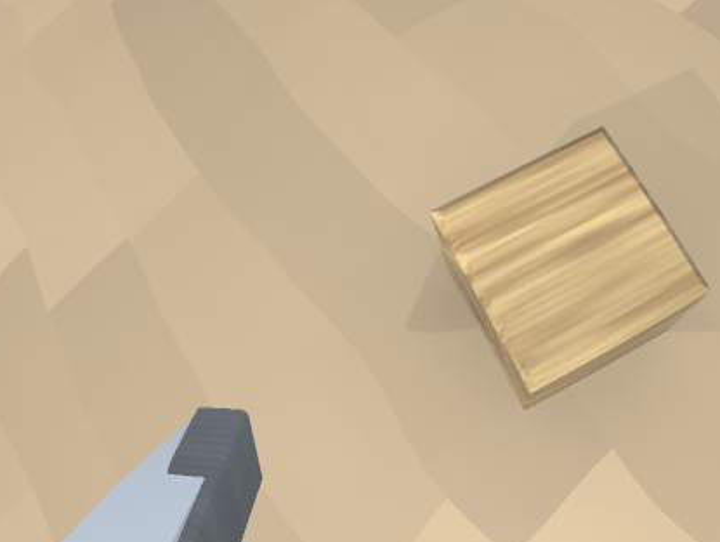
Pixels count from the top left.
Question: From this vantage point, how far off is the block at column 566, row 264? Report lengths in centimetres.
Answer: Depth: 9 centimetres.

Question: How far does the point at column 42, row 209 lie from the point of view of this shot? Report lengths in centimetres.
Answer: 15 centimetres or so.

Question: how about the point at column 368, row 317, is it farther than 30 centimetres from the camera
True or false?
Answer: False.

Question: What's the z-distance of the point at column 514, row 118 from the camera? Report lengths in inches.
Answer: Around 5 inches.

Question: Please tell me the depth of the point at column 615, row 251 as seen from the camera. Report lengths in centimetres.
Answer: Somewhere near 9 centimetres.

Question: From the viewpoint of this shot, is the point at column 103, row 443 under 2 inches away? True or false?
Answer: False.

